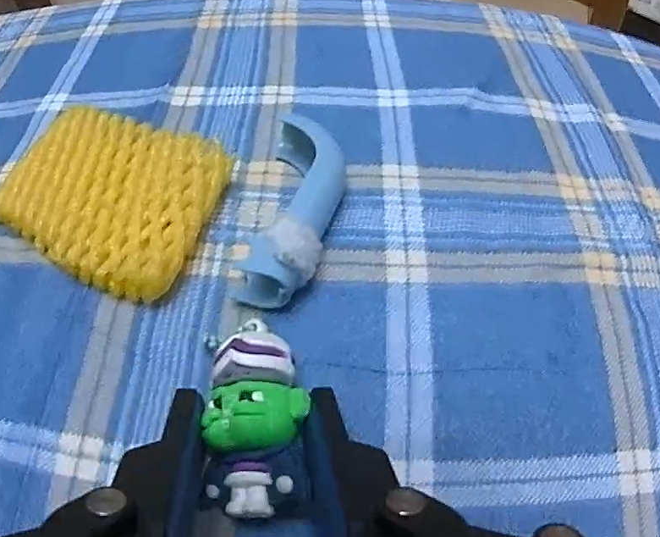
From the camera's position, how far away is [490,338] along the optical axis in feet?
0.478

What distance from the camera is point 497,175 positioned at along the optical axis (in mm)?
184

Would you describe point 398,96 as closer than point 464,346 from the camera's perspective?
No

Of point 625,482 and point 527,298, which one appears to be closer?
point 625,482

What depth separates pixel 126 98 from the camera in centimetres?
20.8

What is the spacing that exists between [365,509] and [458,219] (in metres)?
0.112

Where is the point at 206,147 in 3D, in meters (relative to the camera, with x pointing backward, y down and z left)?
(-0.164, -0.040, 0.040)

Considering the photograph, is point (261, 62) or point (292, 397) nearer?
point (292, 397)

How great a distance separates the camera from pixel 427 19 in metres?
0.251

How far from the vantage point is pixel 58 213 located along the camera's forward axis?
0.149 m

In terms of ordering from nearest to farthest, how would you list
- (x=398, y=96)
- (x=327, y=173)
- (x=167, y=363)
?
(x=167, y=363) < (x=327, y=173) < (x=398, y=96)

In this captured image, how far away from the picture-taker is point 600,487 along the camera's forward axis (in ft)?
0.392

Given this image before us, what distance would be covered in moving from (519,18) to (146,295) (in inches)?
9.96

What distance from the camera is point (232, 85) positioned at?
21.2cm

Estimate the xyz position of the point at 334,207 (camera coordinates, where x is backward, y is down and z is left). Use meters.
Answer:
(-0.160, -0.019, -0.002)

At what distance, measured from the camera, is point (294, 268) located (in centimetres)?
13.8

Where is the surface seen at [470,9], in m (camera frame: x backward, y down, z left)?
(-0.262, -0.145, -0.084)

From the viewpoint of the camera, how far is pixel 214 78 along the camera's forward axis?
216mm

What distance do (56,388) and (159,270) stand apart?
0.151 feet

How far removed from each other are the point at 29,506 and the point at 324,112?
0.568 feet

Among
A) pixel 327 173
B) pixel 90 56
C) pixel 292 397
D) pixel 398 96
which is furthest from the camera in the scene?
pixel 90 56

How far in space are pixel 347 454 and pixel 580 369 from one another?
0.084m
